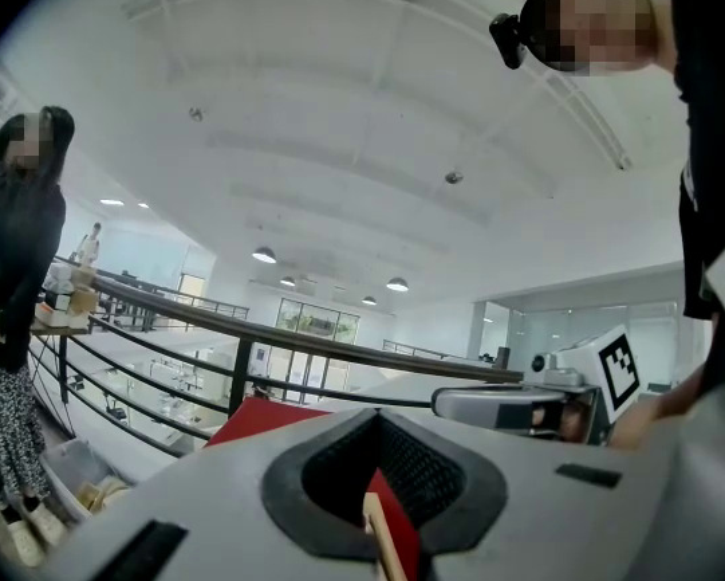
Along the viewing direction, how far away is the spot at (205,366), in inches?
Its depth is about 31.2 inches.
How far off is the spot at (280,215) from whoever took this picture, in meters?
It's 4.819 meters away.
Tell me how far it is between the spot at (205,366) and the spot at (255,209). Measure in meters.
~5.025 meters
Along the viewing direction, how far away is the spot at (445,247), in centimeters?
The camera is 488.4 centimeters from the spot at (445,247).
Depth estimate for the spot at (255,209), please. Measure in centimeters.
The camera is 473.1 centimeters from the spot at (255,209).
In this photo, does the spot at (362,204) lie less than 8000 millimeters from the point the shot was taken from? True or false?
true
